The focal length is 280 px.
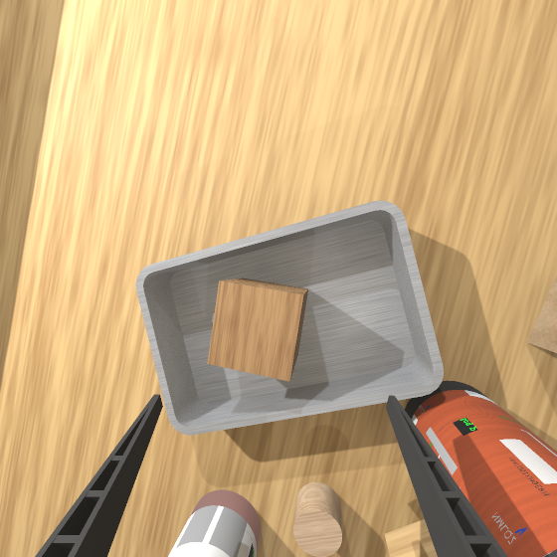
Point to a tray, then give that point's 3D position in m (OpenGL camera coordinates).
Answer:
[342, 328], at (0.045, -0.035, -0.201)

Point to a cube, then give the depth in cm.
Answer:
[258, 327], 16.0 cm

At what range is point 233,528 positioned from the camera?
0.194 meters

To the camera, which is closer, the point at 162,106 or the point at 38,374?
the point at 162,106

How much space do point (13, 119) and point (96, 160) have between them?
8.8 cm

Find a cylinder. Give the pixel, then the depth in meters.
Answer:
(317, 520), 0.187 meters

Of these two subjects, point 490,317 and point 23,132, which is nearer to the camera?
point 490,317

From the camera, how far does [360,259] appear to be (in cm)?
19.8

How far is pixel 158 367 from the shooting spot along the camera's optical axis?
18.8cm

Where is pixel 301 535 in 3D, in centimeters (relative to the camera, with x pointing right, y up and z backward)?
(1.5, -17.0, -18.9)

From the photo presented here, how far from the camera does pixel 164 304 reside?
20.7 centimetres

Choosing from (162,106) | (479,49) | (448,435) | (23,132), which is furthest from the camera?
(23,132)

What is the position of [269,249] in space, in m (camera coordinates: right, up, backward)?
(-0.007, 0.021, -0.208)

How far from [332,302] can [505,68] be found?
187mm

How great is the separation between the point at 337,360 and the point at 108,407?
0.192 meters

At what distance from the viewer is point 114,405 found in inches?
9.28

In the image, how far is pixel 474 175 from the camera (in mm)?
187

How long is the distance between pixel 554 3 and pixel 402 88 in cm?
9.9

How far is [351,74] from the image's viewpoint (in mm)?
198

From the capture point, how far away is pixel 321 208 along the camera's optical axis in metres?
0.204
